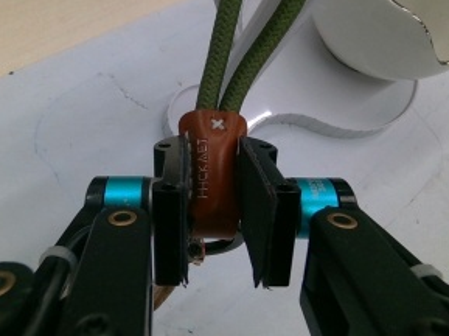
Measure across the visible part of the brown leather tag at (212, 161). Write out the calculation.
Physical size: about 3.8 cm
Edge pixels: (212, 111), (212, 237)
Size in the image = 237 - 111 = 126 px
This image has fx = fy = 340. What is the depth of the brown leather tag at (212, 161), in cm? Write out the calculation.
Distance = focal length * physical size / size in the image = 340 * 3.8 / 126 = 10.3 cm
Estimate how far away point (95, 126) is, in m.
0.228
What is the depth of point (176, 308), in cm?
19.7
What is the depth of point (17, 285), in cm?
5.6
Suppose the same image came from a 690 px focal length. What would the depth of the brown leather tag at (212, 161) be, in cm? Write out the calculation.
Distance = focal length * physical size / size in the image = 690 * 3.8 / 126 = 20.8 cm
